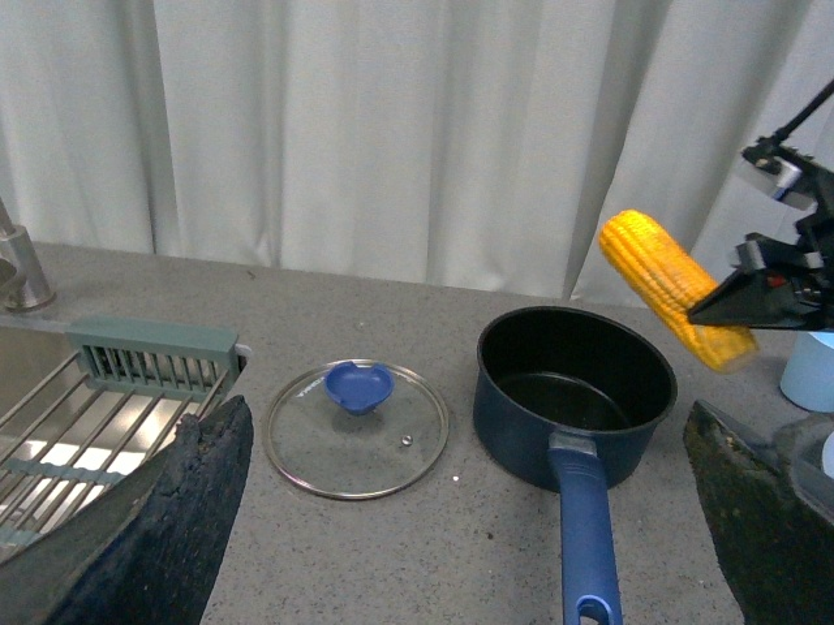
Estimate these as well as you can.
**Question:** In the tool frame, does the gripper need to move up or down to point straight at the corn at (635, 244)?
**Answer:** Move the gripper down.

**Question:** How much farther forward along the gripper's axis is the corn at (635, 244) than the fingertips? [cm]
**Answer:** Approx. 28.9 centimeters.

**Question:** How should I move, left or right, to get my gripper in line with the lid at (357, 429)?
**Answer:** Left.

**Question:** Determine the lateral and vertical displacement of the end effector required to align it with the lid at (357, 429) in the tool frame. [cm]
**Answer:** Move the gripper 6.5 centimeters left and 26.4 centimeters down.

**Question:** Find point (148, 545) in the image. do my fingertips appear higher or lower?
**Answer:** In the image, the fingertips appear higher than point (148, 545).

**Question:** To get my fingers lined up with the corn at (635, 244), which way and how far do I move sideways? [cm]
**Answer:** I'd say 15.6 centimeters right.

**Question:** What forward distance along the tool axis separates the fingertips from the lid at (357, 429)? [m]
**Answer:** That'd be 0.292 meters.

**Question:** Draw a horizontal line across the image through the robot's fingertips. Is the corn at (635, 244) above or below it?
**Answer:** The corn at (635, 244) appears above the robot's fingertips in the image.

